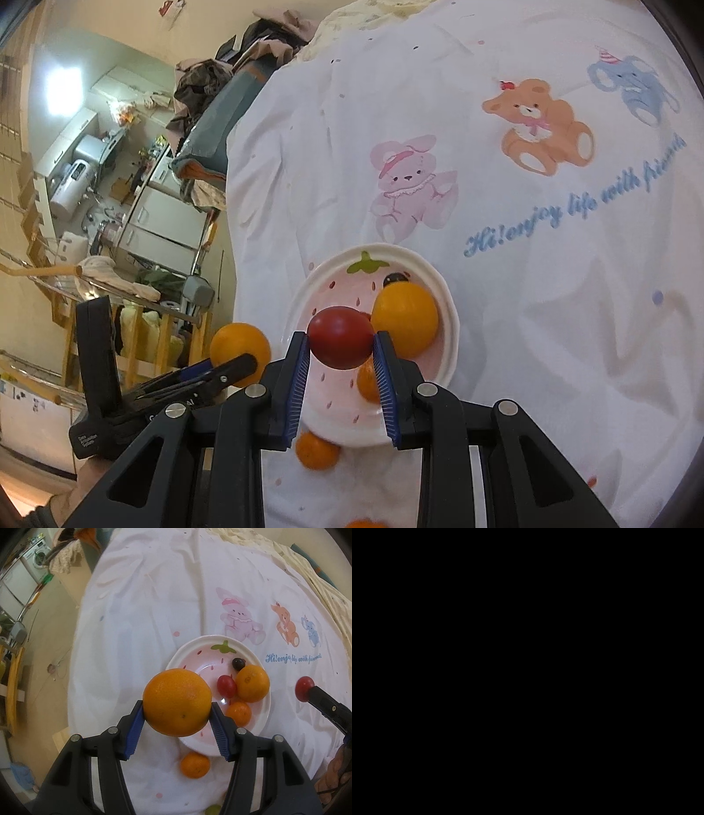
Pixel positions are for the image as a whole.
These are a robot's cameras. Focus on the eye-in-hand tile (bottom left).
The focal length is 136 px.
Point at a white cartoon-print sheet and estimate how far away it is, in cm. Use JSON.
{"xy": [153, 616], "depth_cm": 23.0}
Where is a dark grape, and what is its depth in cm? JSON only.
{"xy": [238, 663], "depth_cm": 22.5}
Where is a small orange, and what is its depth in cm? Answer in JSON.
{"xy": [194, 764], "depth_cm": 15.2}
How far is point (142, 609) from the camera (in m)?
0.229
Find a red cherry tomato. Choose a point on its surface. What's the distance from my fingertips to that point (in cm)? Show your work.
Where the fingertips would meet: at (177, 705), depth ≈ 13.1 cm
Red cherry tomato: at (226, 686), depth ≈ 20.1 cm
Forward = object depth - fingertip depth = 20.1 - 13.1 = 7.0 cm
Right of the fingertips ≈ 7.7 cm
Down from the fingertips ≈ -0.8 cm
Straight-line distance = sqrt(forward^2 + right^2 + down^2) = sqrt(7.0^2 + 7.7^2 + (-0.8)^2) = 10.4 cm
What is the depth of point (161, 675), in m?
0.108
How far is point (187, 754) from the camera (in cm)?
17.0
